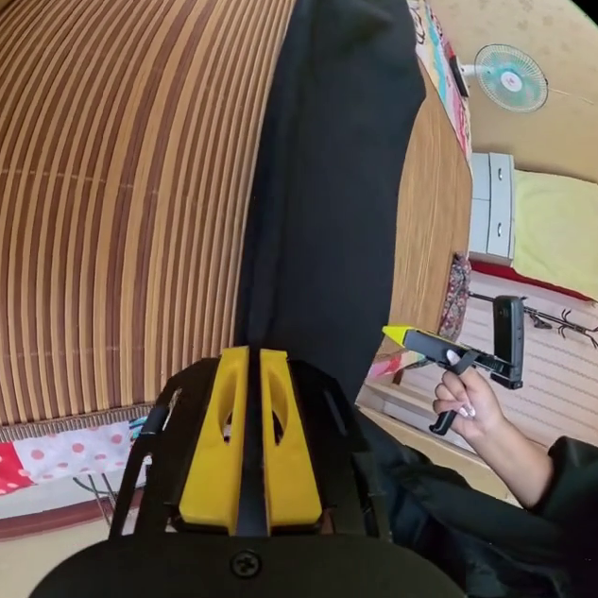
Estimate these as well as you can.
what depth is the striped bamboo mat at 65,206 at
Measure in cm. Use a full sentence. The camera is separated from the striped bamboo mat at 65,206 by 12.8 cm.
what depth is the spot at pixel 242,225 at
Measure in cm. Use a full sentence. The camera is separated from the spot at pixel 242,225 by 24.7 cm.
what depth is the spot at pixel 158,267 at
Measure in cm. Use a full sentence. The camera is separated from the spot at pixel 158,267 by 18.7 cm.
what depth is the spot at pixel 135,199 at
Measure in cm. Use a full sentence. The camera is separated from the spot at pixel 135,199 by 16.6 cm.
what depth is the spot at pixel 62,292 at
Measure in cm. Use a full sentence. The camera is separated from the spot at pixel 62,292 by 13.2 cm.
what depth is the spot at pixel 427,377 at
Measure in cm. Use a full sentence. The camera is separated from the spot at pixel 427,377 by 283.5 cm.
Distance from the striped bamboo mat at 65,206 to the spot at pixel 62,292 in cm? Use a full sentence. The 3D distance between the spot at pixel 62,292 and the striped bamboo mat at 65,206 comes to 5.9 cm.
